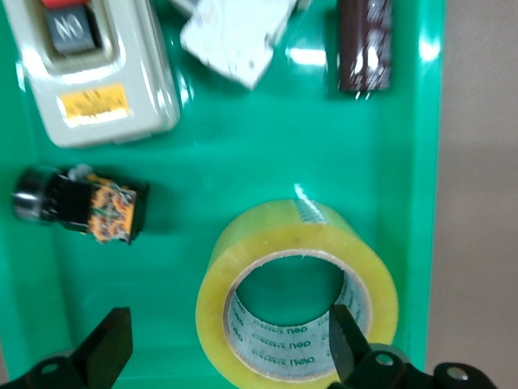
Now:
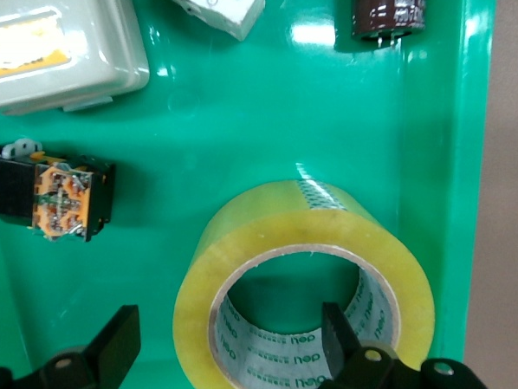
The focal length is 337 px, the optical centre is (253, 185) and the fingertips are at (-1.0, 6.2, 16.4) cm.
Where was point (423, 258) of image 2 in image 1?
[390, 261]
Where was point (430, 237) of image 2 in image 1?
[398, 244]
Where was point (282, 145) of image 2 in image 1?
[282, 171]
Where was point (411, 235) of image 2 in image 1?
[384, 242]
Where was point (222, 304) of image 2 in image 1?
[233, 297]
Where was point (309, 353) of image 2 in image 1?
[302, 341]
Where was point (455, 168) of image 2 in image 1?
[415, 191]
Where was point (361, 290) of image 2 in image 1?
[345, 290]
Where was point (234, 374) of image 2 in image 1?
[241, 352]
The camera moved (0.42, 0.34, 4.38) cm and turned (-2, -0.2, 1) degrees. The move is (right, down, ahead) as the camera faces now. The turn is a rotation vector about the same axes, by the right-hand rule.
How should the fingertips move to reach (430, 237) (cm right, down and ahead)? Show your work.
In image 1: (398, 244)
Lens distortion: small
With the camera's turn undone = (398, 244) rotated by (2, 0.2, -1) degrees = (400, 229)
Parallax in x = 400 − 430 = -30 px
Pixels from centre = 400 − 253 = 147 px
Depth = (focal length × move right − pixels from centre × move ahead) ÷ parallax = (337 × 0.42 − 147 × 4.38) ÷ (-30) = (141.54 − 643.86) ÷ (-30) = -502.32 ÷ (-30) = 16.7 cm
Right of the camera = (x − centre x) × depth ÷ focal length = (430 − 253) × 16.7 ÷ 337 = 8.8 cm
Down from the camera = (y − centre y) × depth ÷ focal length = (237 − 185) × 16.7 ÷ 337 = 2.6 cm
From the fingertips = (right, down, depth) − fingertips = (8.8, 2.6, 16.7) − (-1.0, 6.2, 16.4) = (9.8, -3.6, 0.3) cm
Is that point where the fingertips would close? no
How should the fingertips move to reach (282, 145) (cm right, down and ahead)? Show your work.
In image 1: (282, 171)
Lens distortion: small
With the camera's turn undone = (282, 171) rotated by (2, 0.2, -1) degrees = (283, 159)
Parallax in y = 159 − 145 = 14 px
Pixels from centre = 159 − 185 = -26 px
Depth = (focal length × move down − pixels from centre × move ahead) ÷ parallax = (337 × 0.34 − (-26) × 4.38) ÷ 14 = (114.58 − (-113.88)) ÷ 14 = 228.46 ÷ 14 = 16.3 cm
Right of the camera = (x − centre x) × depth ÷ focal length = (282 − 253) × 16.3 ÷ 337 = 1.4 cm
Down from the camera = (y − centre y) × depth ÷ focal length = (145 − 185) × 16.3 ÷ 337 = -1.9 cm
From the fingertips = (right, down, depth) − fingertips = (1.4, -1.9, 16.3) − (-1.0, 6.2, 16.4) = (2.4, -8.1, -0.1) cm
Is that point where the fingertips would close? no
